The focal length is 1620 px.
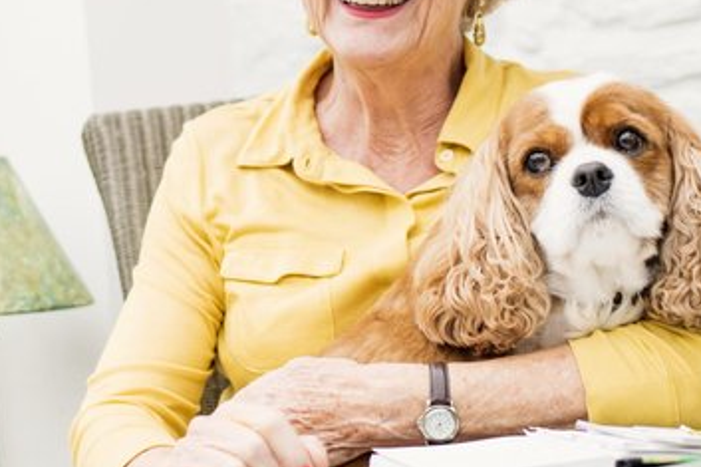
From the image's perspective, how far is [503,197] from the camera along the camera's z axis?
1.53 meters

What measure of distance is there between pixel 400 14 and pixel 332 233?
25 centimetres

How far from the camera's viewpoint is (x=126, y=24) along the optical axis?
260 cm

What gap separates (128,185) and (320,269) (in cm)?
51

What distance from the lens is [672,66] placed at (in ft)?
7.51

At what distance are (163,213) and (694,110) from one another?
837mm

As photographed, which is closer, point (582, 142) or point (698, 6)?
point (582, 142)

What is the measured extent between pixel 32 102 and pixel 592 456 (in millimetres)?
1615

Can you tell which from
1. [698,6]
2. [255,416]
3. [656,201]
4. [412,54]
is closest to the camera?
[255,416]

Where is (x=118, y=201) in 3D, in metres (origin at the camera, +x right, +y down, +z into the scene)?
(-0.31, -0.04, 2.14)

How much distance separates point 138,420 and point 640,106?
58cm

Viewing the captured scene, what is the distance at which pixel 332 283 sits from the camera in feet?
5.58

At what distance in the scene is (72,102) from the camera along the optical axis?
255cm

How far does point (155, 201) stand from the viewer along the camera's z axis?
186 centimetres

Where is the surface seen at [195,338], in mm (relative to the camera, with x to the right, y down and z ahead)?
(-168, 115, 1760)

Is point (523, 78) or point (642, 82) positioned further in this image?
point (642, 82)

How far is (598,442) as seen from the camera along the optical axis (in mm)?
1258

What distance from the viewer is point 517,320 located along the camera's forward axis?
1.52 meters

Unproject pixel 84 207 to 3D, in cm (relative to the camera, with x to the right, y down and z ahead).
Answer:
(-42, -4, 256)

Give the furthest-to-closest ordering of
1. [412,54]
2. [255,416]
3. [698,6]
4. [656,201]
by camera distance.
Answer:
1. [698,6]
2. [412,54]
3. [656,201]
4. [255,416]

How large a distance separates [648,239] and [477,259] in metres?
0.16

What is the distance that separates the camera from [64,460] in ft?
8.63

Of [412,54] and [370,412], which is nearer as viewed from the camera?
[370,412]
